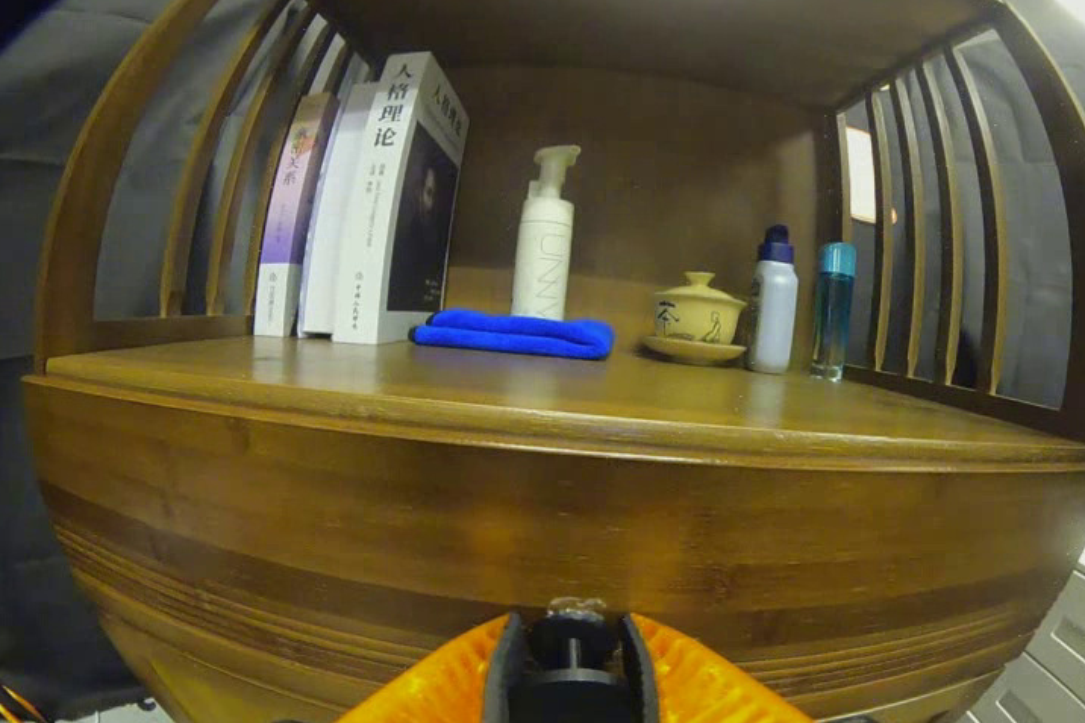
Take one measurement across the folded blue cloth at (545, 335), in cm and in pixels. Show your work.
Actual size ≈ 13.9 cm
Opposite edges: (419, 324), (613, 342)
Size in pixels = √((613 − 419)² + (342 − 324)²) = 195 px
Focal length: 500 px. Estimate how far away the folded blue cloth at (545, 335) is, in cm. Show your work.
Depth = focal length × actual size / size in pixels = 500 × 13.9 / 195 = 35.6 cm
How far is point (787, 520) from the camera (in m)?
0.135
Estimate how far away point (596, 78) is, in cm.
41.9
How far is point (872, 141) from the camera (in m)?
0.349
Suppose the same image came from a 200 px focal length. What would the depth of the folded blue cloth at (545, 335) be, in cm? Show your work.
Depth = focal length × actual size / size in pixels = 200 × 13.9 / 195 = 14.3 cm
